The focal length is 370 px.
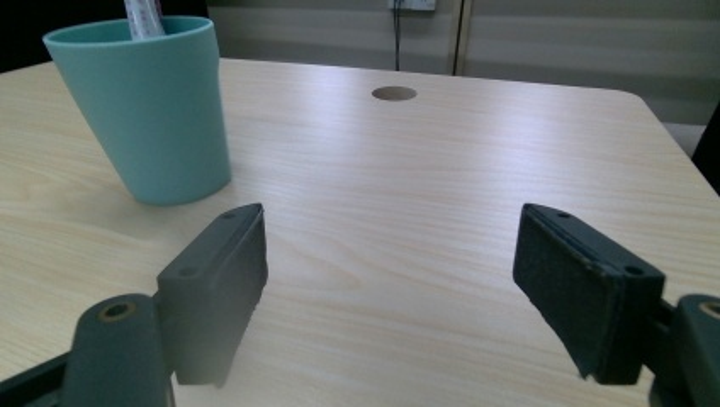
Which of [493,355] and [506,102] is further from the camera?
[506,102]

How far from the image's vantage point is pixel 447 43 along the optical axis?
1340 millimetres

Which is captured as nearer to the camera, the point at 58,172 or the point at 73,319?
the point at 73,319

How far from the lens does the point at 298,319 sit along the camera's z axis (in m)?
0.162

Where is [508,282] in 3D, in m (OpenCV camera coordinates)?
(0.071, 0.038, 0.176)

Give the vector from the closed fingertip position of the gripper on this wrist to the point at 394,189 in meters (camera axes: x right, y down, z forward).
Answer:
(0.015, -0.016, 0.135)

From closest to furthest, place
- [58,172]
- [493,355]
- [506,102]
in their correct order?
[493,355]
[58,172]
[506,102]

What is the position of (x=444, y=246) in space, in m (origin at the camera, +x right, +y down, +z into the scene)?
(0.046, 0.024, 0.199)

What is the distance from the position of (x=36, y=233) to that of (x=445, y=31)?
1.367 metres

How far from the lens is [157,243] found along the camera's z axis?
20.7 cm

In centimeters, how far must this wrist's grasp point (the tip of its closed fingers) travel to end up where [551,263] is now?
4.6

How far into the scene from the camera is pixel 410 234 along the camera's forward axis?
8.18 inches

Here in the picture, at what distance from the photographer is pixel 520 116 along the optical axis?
34.7 centimetres

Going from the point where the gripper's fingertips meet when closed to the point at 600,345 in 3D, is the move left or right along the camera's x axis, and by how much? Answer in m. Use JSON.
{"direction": "right", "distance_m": 0.036}

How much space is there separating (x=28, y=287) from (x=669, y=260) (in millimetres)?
322

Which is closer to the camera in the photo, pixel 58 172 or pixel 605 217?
pixel 605 217

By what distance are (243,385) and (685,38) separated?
151.5 cm

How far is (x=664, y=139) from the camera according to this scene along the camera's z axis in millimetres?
303

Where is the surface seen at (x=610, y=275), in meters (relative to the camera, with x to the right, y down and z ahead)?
(0.045, 0.013, 0.066)

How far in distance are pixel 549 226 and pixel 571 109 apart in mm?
334

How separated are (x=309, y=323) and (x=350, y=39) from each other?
1.462 metres

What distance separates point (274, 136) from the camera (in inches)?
12.62

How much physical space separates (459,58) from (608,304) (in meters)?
1.434

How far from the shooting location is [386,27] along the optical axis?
4.516 feet

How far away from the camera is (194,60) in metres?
0.197

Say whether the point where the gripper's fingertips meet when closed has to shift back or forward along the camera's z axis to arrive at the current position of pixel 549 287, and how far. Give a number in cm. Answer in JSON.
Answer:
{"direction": "back", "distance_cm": 2.8}

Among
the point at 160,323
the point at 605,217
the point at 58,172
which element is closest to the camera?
the point at 160,323
